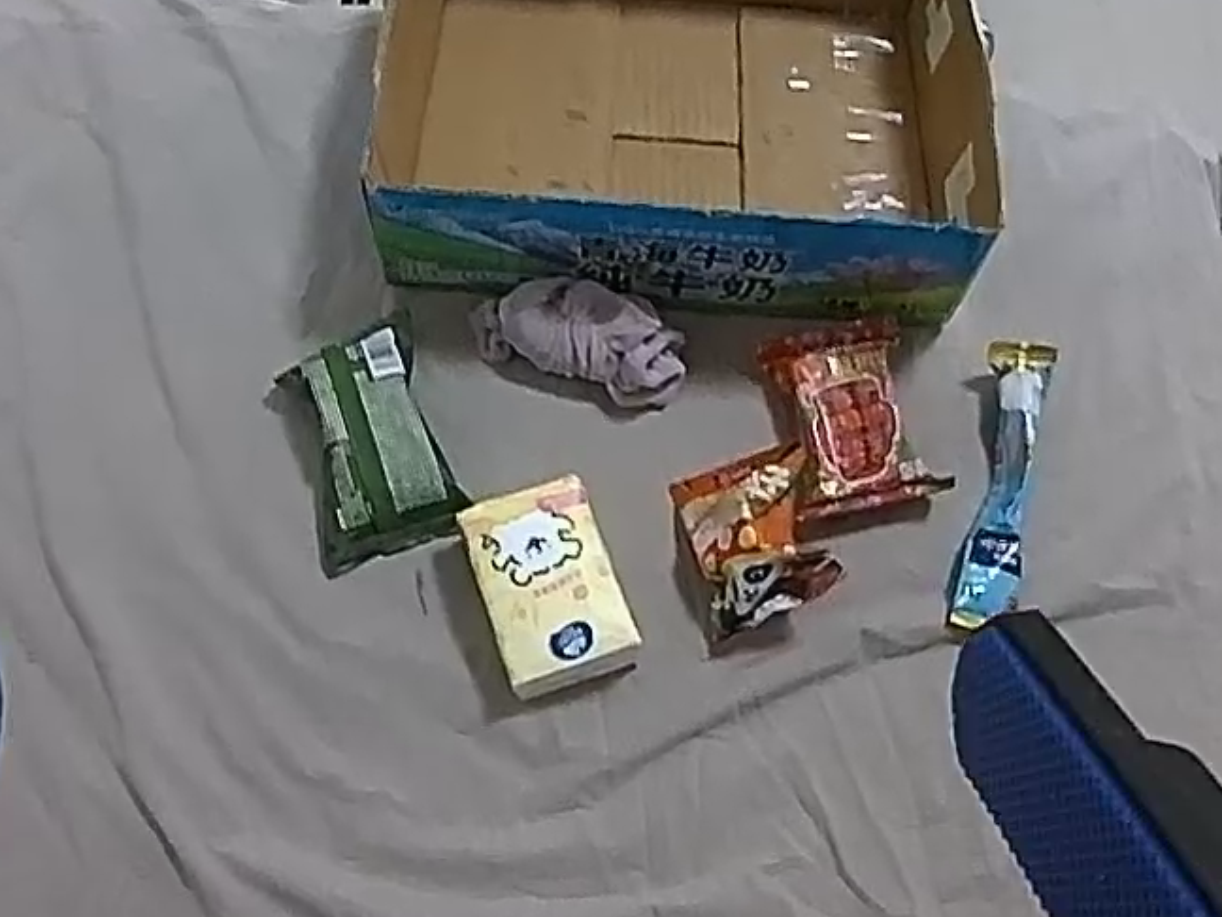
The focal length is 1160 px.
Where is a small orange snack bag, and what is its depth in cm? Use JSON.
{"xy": [751, 536], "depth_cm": 53.9}
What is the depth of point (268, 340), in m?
0.606
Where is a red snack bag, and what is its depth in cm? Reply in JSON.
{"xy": [845, 423], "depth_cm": 56.8}
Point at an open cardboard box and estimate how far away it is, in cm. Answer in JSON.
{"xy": [685, 74], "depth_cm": 69.4}
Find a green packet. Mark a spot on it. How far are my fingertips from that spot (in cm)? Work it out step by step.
Where the fingertips would meet: at (475, 588), depth ≈ 13.1 cm
Green packet: at (368, 451), depth ≈ 55.2 cm
Ahead = object depth − fingertip depth = 55.2 − 13.1 = 42.1 cm
Right of the fingertips ≈ -5.2 cm
Down from the fingertips ≈ 4.5 cm
Distance = √(ahead² + right² + down²) = √(42.1² + (-5.2)² + 4.5²) = 42.7 cm
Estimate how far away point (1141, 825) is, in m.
0.076
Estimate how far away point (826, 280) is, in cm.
57.4
